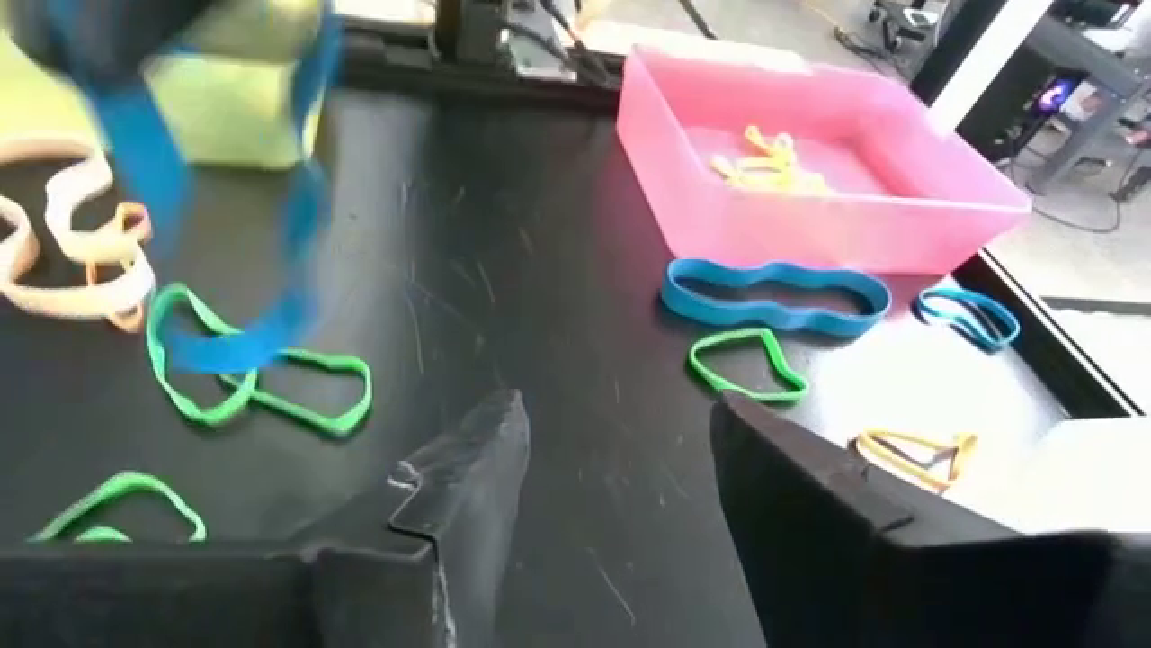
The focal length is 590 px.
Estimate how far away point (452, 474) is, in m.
0.071
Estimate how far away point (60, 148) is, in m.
0.306
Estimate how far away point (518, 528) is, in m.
0.233
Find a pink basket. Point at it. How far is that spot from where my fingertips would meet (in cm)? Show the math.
Where the fingertips would meet: pixel (628, 419), depth ≈ 10.9 cm
Pink basket: pixel (921, 204), depth ≈ 36.0 cm
Forward = object depth − fingertip depth = 36.0 − 10.9 = 25.1 cm
Right of the fingertips ≈ 20.7 cm
Down from the fingertips ≈ -9.0 cm
Straight-line distance = √(forward² + right² + down²) = √(25.1² + 20.7² + (-9.0)²) = 33.8 cm
